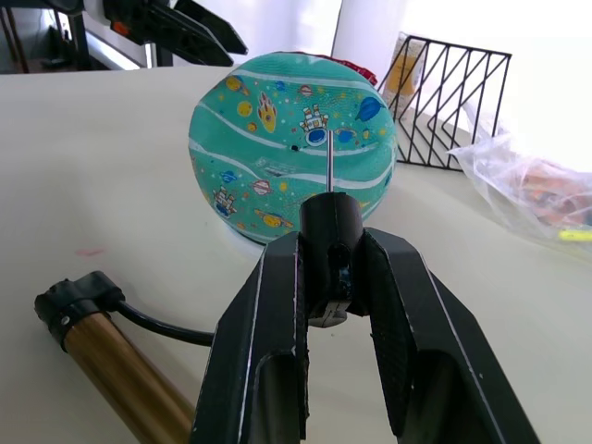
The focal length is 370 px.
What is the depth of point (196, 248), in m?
0.309
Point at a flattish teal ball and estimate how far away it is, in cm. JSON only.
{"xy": [260, 129], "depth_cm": 27.9}
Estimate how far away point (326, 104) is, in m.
0.274
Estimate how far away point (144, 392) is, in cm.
18.6
